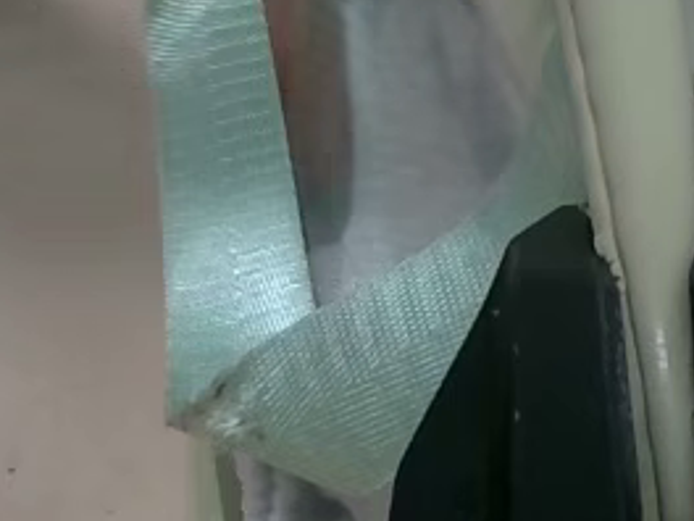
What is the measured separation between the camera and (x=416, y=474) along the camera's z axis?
6.8 cm

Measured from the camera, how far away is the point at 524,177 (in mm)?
101

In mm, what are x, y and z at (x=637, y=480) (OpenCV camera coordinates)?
(18, 13, 63)

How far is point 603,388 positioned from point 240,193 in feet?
0.280

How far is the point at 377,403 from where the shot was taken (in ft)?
0.346

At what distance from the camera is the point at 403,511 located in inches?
2.60

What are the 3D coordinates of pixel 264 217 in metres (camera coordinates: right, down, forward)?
(-0.010, -0.006, 0.140)

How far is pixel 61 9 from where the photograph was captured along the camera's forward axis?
0.986 ft

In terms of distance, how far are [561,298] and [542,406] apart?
0.034ft

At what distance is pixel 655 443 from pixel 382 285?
43 mm

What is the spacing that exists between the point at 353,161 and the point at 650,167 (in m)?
0.075

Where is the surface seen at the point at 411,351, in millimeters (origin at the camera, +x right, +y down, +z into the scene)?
(7, 9, 104)

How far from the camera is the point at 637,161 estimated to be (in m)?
0.083

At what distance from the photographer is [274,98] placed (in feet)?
0.509

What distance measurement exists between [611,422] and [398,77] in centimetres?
10.1

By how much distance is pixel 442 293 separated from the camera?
4.12 inches

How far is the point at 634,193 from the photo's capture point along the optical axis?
82 millimetres
